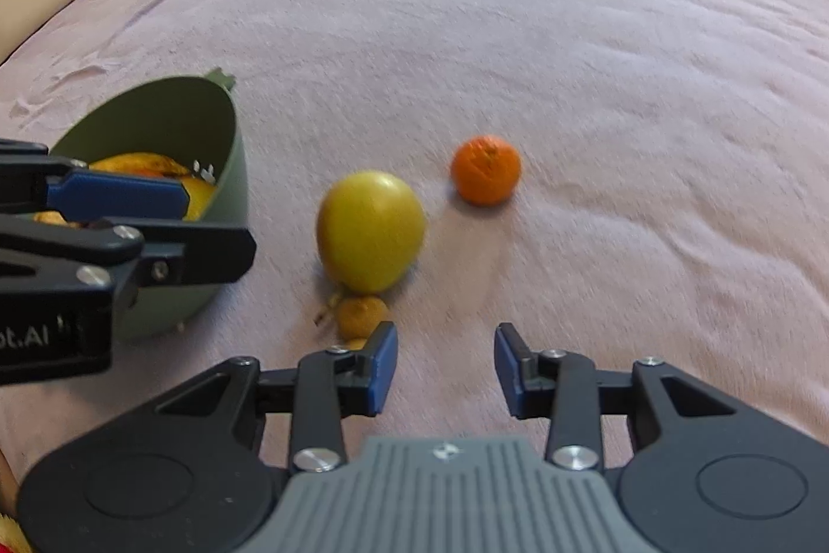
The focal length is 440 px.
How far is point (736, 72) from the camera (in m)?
0.40
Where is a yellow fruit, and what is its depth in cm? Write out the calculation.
Pixel: (370, 221)
Edges: (339, 283), (397, 178)
Apparent size = √((397 - 339)² + (283 - 178)²) = 120 px
Physical size ≈ 6.6 cm
Distance from the camera = focal length × physical size / apparent size = 440 × 6.6 / 120 = 24.2 cm
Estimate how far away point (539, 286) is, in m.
0.26
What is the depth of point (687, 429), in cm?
6.0
